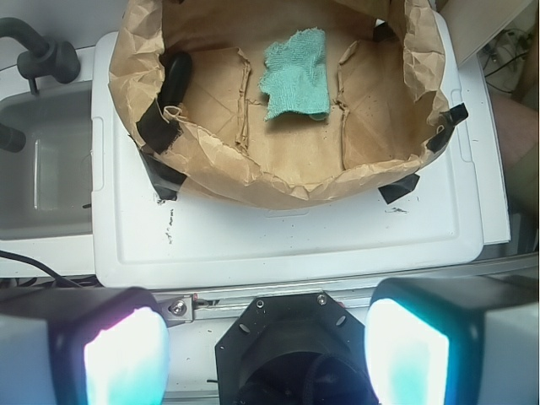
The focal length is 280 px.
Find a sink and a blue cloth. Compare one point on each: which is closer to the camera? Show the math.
Sink: at (46, 161), depth ~ 31.1 cm
Blue cloth: at (295, 75), depth ~ 28.0 cm
Depths: 28.0 < 31.1
Closer: blue cloth
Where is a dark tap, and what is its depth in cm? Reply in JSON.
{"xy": [38, 51], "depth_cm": 26.7}
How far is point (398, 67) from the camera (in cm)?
28.2
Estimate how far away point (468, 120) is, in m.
0.30
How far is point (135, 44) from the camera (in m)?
0.20
